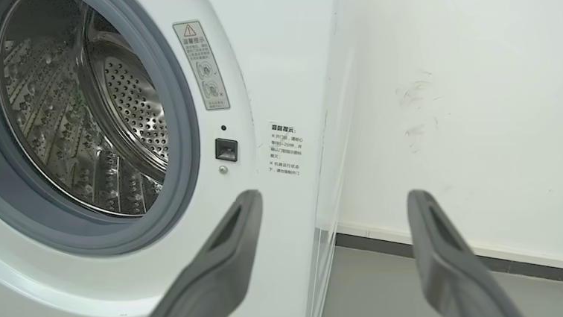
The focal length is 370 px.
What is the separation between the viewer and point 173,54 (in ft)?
1.212

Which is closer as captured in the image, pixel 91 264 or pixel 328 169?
pixel 328 169

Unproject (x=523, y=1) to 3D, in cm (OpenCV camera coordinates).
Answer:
(53.7, -35.1, 76.7)

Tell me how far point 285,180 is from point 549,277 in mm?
995

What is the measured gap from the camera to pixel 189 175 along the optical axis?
0.409 meters

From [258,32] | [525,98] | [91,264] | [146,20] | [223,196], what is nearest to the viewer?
[258,32]

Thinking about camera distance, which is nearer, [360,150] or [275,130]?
[275,130]

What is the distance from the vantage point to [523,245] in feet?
3.046

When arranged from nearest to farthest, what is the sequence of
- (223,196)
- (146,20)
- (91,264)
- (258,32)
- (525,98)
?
(258,32) < (146,20) < (223,196) < (91,264) < (525,98)

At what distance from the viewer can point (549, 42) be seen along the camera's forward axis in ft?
2.548

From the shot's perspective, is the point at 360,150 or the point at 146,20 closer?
the point at 146,20

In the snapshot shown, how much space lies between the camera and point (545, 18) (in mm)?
766

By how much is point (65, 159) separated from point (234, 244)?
2.512 ft

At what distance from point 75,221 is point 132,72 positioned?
390 millimetres

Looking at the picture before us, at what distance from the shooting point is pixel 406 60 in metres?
0.873

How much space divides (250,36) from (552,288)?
3.490 ft

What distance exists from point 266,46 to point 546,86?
806 mm

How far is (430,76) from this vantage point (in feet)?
2.851

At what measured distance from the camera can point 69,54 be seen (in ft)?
2.527

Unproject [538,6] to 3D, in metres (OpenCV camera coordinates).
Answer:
(0.569, -0.342, 0.762)

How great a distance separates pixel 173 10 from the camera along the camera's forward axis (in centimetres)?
35.3

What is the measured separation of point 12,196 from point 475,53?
0.911 meters

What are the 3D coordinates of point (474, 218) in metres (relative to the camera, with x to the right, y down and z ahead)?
(0.525, 0.163, 0.940)
